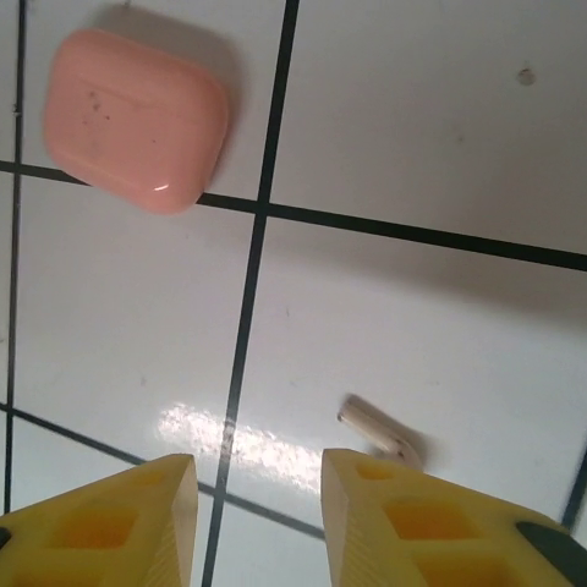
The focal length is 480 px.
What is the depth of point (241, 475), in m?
0.165
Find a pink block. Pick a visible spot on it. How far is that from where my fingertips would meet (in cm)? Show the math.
Where the fingertips would meet: pixel (257, 476), depth ~ 9.3 cm
Pink block: pixel (133, 116), depth ~ 13.5 cm
Ahead = object depth - fingertip depth = 13.5 - 9.3 = 4.2 cm
Right of the fingertips ~ -3.4 cm
Down from the fingertips ~ -8.5 cm
Total distance = sqrt(ahead**2 + right**2 + down**2) = sqrt(4.2**2 + (-3.4)**2 + (-8.5)**2) = 10.1 cm
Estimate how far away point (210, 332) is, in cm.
16.0
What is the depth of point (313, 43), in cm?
13.3
